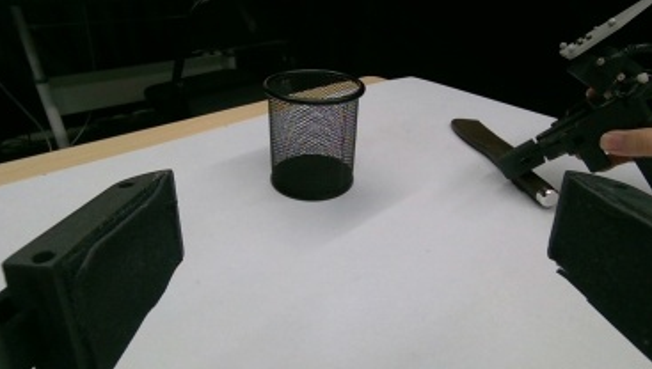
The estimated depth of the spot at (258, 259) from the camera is 12 in.
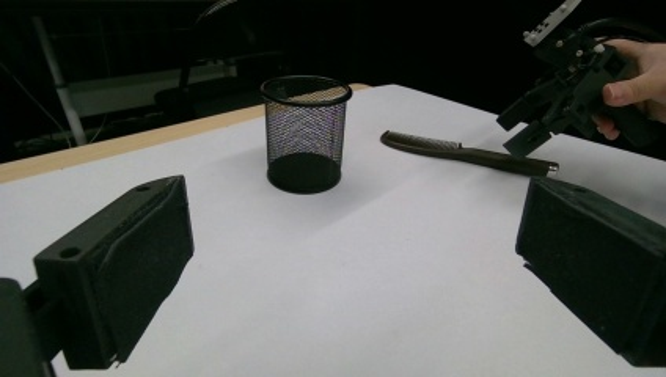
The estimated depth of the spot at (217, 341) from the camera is 8 in.
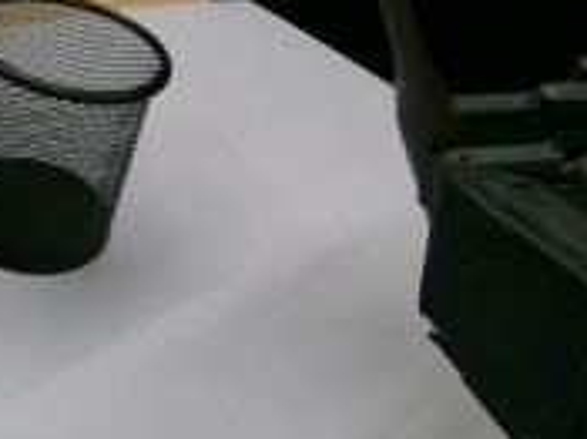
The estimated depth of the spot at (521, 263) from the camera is 4 in.
